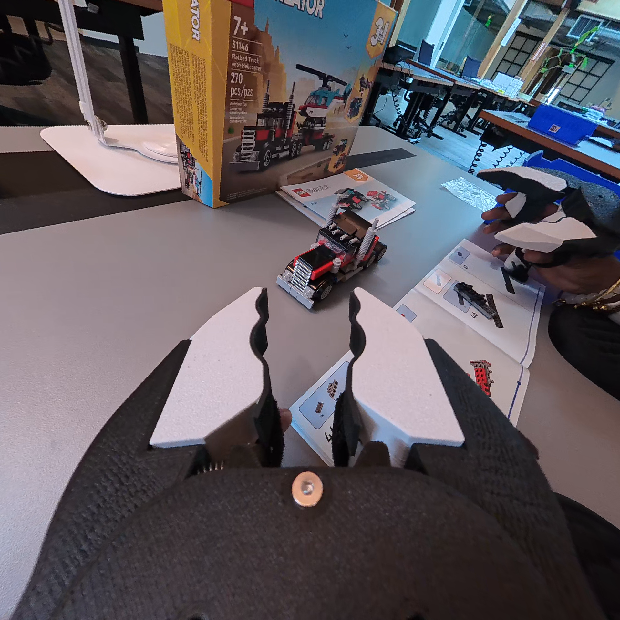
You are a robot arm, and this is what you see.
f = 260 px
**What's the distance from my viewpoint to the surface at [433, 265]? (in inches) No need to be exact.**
About 13 in from the camera.

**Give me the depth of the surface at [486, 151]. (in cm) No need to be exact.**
349 cm, roughly.

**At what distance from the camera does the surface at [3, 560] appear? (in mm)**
98 mm or so.

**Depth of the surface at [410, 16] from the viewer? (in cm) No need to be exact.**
Roughly 442 cm.

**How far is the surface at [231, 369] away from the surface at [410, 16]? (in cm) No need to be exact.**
Close to 685 cm.

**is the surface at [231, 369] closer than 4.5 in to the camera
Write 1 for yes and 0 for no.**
1

